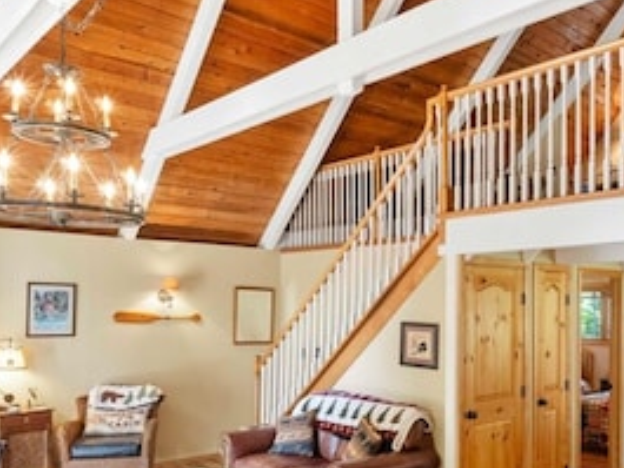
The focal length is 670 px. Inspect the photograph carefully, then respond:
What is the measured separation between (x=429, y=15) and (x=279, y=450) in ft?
12.4

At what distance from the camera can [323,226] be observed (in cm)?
804

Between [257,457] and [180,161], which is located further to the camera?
[180,161]

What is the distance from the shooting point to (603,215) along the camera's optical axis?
13.1 feet

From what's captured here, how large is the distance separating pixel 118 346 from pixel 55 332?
0.65m

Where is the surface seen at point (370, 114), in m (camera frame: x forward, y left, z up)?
(7.50, -0.69, 1.30)

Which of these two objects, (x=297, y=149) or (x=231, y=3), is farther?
(x=297, y=149)

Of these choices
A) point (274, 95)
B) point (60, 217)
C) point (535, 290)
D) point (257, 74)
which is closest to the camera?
point (60, 217)

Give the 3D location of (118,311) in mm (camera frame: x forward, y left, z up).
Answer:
(7640, 1967, -855)

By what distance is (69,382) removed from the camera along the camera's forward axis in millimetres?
7303

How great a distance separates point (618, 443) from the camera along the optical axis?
634 cm

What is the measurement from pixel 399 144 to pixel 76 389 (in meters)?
4.37

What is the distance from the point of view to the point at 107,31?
5963mm

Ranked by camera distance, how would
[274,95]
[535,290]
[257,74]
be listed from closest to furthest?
[274,95]
[535,290]
[257,74]

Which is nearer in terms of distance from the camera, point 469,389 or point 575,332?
point 469,389

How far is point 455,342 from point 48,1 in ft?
10.9

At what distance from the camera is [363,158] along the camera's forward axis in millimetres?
7157

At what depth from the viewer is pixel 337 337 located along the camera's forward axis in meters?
6.29

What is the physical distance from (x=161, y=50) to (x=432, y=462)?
4134 mm

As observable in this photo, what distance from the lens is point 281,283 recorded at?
873 centimetres

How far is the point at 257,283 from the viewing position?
8599 mm

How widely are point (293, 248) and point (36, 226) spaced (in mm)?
2752

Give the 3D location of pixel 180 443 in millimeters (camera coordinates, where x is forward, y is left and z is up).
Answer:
(7894, 1430, -2393)
